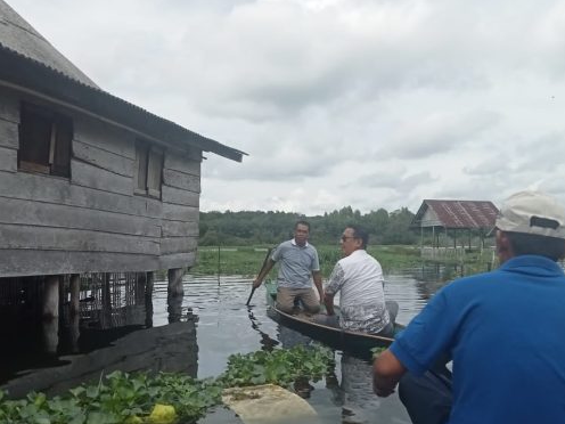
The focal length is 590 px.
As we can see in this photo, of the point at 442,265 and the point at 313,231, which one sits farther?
the point at 313,231

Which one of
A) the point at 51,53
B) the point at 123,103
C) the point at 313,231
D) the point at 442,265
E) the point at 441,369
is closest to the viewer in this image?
the point at 441,369

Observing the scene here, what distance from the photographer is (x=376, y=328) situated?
8389 millimetres

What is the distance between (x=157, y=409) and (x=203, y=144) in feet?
29.5

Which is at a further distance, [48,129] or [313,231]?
[313,231]

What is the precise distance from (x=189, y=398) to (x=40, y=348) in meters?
4.41

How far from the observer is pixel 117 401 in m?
5.08

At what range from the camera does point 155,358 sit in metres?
8.89

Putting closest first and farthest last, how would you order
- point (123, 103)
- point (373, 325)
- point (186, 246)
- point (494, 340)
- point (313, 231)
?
point (494, 340)
point (373, 325)
point (123, 103)
point (186, 246)
point (313, 231)

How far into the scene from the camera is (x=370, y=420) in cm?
570

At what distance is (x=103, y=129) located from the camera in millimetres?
10800

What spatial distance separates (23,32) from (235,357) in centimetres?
763

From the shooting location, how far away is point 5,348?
9066 millimetres

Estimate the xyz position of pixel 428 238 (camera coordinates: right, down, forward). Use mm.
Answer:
(18508, 3392, 75215)

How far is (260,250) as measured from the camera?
52.2m

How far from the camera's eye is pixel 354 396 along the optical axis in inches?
260

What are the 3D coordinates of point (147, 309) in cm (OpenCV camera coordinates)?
(-334, 241, 1462)

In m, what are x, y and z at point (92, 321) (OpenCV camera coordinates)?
(-3.93, 2.28, 12.23)

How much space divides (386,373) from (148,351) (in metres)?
7.30

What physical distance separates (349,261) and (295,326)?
289 cm

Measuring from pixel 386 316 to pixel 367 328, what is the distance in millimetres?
340

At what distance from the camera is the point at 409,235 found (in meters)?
73.6
